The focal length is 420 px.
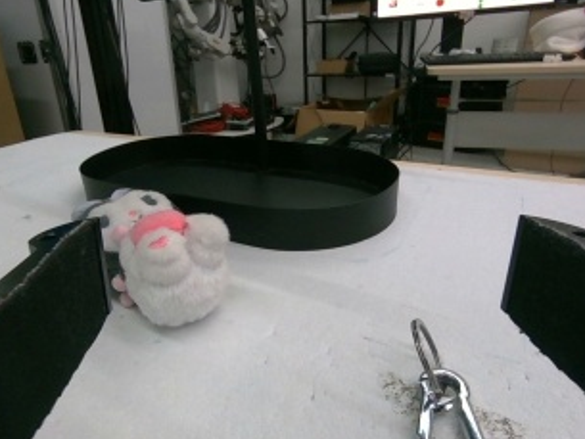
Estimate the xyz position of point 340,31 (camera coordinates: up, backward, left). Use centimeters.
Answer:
(135.4, -301.8, -34.1)

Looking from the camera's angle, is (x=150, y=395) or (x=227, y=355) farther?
(x=227, y=355)

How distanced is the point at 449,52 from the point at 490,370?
5.364 ft

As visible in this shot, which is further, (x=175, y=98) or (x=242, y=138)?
(x=175, y=98)

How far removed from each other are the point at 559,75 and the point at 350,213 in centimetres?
128.7

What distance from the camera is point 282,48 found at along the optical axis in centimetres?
328.4

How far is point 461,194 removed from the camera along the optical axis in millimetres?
356

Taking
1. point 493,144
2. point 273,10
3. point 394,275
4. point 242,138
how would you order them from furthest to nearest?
1. point 273,10
2. point 493,144
3. point 242,138
4. point 394,275

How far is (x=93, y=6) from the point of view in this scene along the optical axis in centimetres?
118.9

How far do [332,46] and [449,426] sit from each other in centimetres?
322.7

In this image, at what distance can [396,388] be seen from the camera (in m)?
0.17

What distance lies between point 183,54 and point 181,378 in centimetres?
298.0

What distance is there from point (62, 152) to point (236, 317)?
45.5 cm

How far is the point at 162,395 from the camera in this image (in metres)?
0.17

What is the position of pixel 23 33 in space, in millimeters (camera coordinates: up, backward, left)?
(913, -1927, 1315)

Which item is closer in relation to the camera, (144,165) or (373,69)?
(144,165)

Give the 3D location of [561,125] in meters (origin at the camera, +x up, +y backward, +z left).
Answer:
(0.359, -1.658, -1.019)

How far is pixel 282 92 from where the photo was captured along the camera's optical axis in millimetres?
3452

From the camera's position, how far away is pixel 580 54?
1362 mm

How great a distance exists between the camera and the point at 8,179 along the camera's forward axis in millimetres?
441

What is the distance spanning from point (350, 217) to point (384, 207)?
1.25 inches

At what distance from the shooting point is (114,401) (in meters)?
0.16

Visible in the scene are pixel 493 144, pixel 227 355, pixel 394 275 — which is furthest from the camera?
pixel 493 144
